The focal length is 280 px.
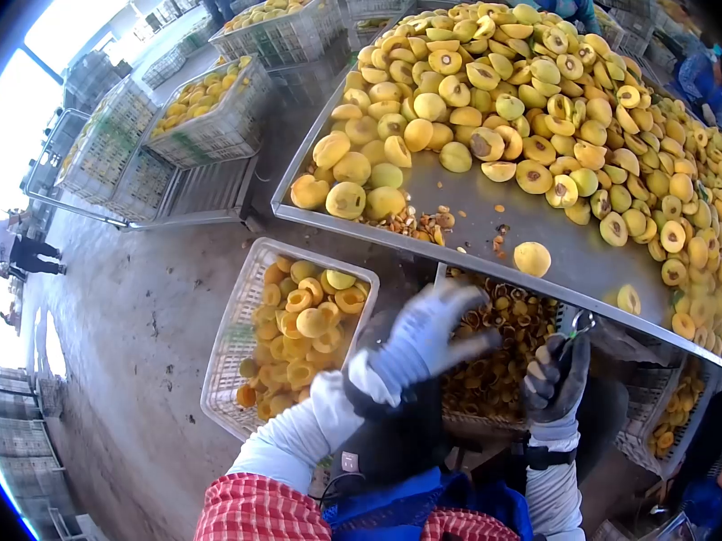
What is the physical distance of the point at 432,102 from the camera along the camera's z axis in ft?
1.533

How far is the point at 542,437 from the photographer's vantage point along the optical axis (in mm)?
247

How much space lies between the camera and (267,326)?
0.673 meters

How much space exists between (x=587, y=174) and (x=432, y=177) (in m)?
0.327

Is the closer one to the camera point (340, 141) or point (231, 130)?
point (340, 141)

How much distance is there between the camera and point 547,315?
1.937 ft

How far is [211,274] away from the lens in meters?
1.030

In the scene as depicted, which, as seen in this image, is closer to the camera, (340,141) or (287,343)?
(340,141)

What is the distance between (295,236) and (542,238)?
0.794 m

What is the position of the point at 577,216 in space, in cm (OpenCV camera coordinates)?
(42.0, -10.9, 41.0)

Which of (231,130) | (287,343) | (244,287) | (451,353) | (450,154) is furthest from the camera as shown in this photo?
(231,130)

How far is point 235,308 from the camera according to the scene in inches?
27.18

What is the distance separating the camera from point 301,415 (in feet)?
0.962

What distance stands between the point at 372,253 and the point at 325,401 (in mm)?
672

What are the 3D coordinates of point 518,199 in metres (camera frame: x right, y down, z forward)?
(0.306, -0.141, 0.466)

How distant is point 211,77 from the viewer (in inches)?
32.00

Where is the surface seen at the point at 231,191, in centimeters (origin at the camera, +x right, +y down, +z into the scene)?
(-47.8, -29.2, 91.2)

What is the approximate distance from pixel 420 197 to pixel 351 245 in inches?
17.73

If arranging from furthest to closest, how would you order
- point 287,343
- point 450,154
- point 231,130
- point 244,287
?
point 231,130, point 244,287, point 287,343, point 450,154

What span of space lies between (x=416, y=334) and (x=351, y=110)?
1.563 feet

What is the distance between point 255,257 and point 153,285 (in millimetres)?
931

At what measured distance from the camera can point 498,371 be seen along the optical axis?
58.3cm

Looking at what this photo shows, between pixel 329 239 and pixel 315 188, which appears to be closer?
pixel 315 188
